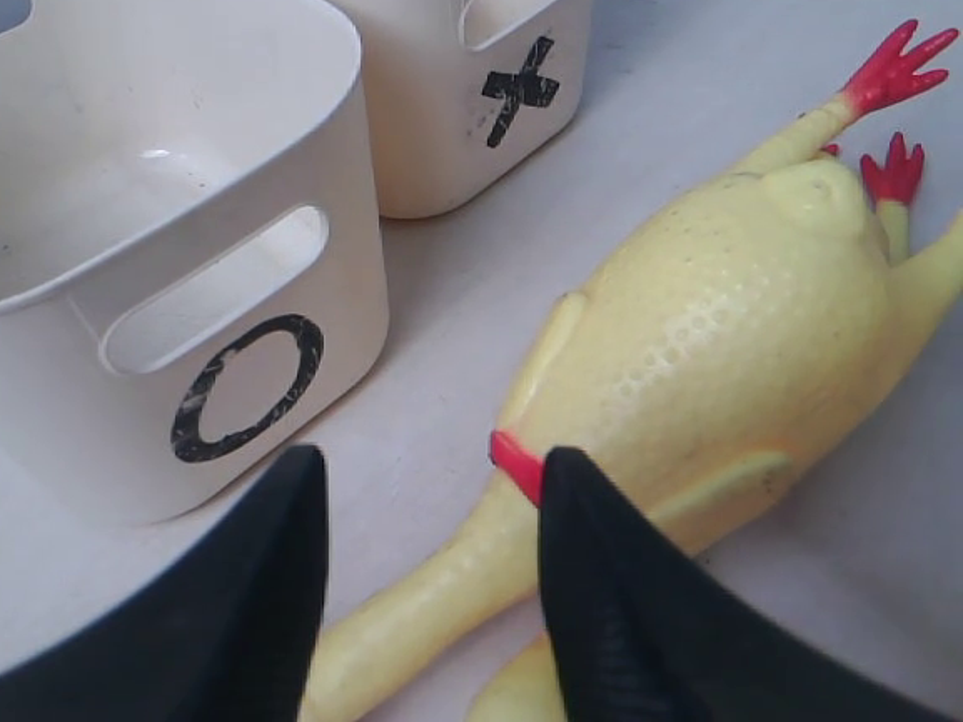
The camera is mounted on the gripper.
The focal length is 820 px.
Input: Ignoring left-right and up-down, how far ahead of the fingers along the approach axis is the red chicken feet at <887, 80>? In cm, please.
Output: About 20.4 cm, forward only.
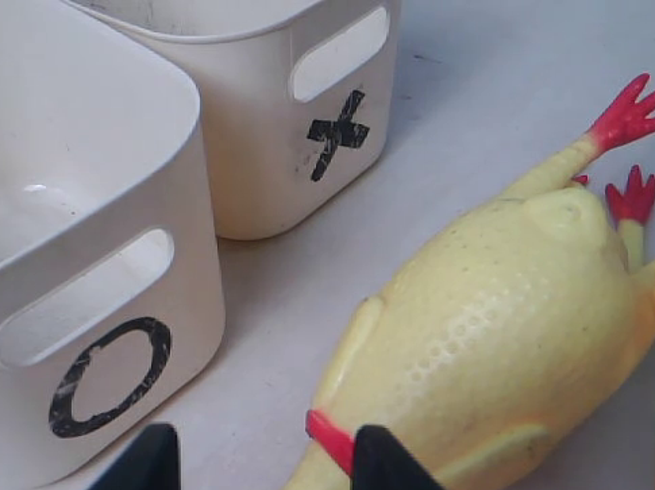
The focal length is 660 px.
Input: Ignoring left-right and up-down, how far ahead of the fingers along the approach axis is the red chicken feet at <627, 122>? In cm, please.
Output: About 20.5 cm, forward only.
